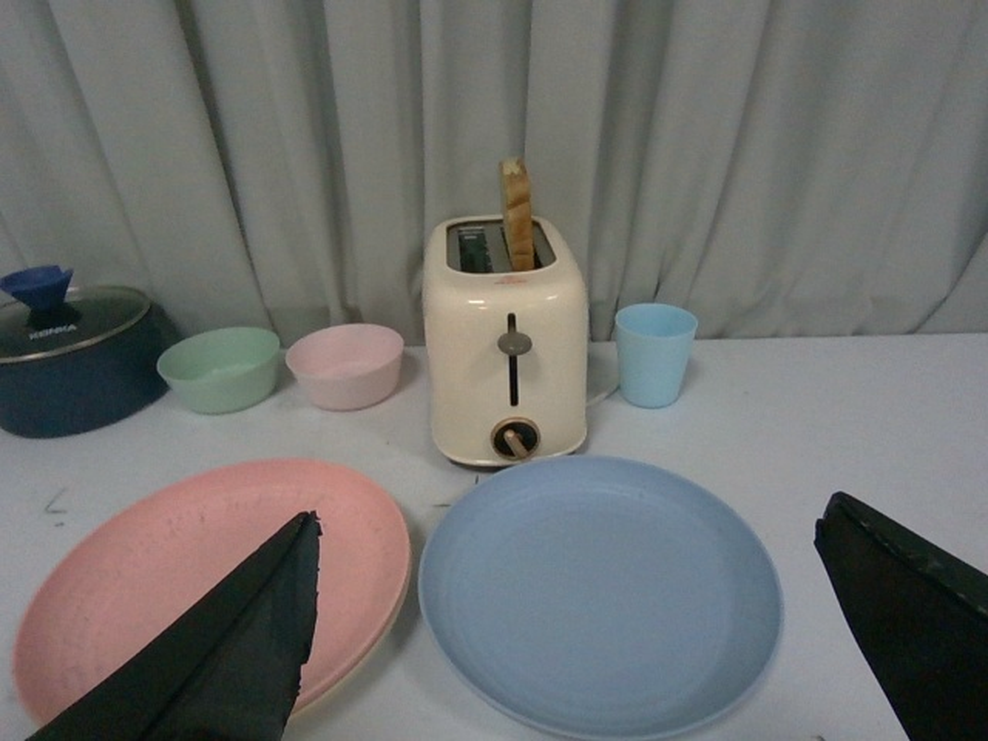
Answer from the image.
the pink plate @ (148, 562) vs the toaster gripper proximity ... the toaster
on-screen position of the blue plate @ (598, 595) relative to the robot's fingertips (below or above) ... below
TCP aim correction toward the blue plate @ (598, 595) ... 2.3 in to the right and 10.0 in down
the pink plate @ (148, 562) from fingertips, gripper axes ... 9.8 in to the left, 10.0 in down and 8.9 in forward
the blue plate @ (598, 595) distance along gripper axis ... 7.9 in
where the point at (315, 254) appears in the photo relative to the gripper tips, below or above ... above
